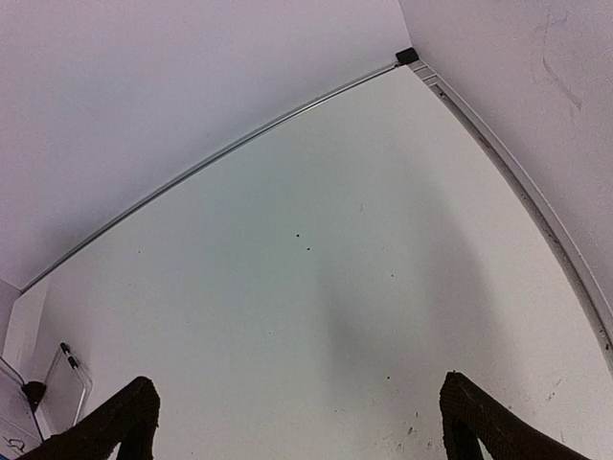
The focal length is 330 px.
Give the depth of point 396,390 relative to the camera.
1: 0.221 meters
2: 0.052 meters
3: 0.459 meters
4: 0.107 meters
1: 0.221 meters
How far from point 244,397 is point 229,202?
1: 0.137 meters
2: 0.044 meters
3: 0.078 meters
4: 0.242 meters
4: 0.242 meters
At what distance from the camera does point 305,343 appear?
1: 0.140 meters
2: 0.540 meters
3: 0.275 meters
3: 0.275 meters
Determine the distance from point 413,218 to point 205,122.
1: 0.357 meters
2: 0.254 meters
1: 0.357 meters
